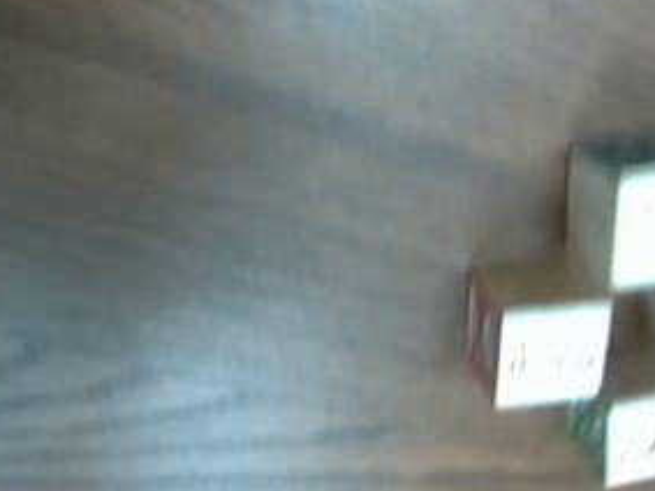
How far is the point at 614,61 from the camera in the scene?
0.684 feet

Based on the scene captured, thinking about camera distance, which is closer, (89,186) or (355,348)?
(89,186)

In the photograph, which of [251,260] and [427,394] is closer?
[251,260]

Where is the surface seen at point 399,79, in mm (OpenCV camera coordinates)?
(19, -43, 201)

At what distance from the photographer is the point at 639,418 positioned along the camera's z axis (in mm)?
219

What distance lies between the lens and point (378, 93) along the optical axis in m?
0.20

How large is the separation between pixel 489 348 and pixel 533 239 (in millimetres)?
37

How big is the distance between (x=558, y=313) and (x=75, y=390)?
141 mm

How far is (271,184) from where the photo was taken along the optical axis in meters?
0.21

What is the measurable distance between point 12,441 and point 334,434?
0.10m

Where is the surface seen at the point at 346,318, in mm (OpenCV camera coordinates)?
(5, 22, 226)

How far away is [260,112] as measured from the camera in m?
0.20

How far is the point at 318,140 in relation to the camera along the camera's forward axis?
20.4 cm

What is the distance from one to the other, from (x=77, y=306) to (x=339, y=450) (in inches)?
3.77

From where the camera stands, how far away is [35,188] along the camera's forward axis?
0.20 metres

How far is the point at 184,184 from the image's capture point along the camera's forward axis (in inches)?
8.00

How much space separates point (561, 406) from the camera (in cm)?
25.1

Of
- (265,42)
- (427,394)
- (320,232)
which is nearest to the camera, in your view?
(265,42)

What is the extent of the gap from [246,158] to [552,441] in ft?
0.47

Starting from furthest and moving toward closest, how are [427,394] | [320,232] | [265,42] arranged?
1. [427,394]
2. [320,232]
3. [265,42]

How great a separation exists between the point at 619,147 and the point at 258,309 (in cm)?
11.2

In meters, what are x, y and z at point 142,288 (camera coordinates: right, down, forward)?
(-0.053, 0.012, 0.213)

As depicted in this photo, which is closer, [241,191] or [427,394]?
[241,191]
